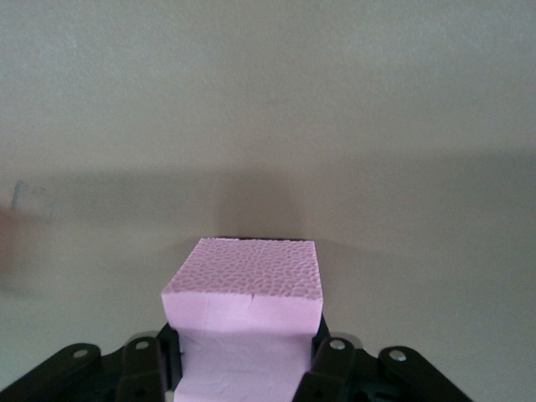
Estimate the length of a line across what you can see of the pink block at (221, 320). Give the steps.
Actual size ≈ 5.7 cm
Edges: (167, 320), (319, 320)
Size in pixels = 319 - 167 = 152 px
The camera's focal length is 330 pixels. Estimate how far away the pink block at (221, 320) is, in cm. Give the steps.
Distance = focal length * actual size / size in pixels = 330 * 5.7 / 152 = 12.4 cm
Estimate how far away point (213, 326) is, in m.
0.121
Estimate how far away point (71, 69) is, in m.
0.164
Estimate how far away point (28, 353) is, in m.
0.218
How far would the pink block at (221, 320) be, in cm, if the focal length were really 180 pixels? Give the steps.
Distance = focal length * actual size / size in pixels = 180 * 5.7 / 152 = 6.8 cm
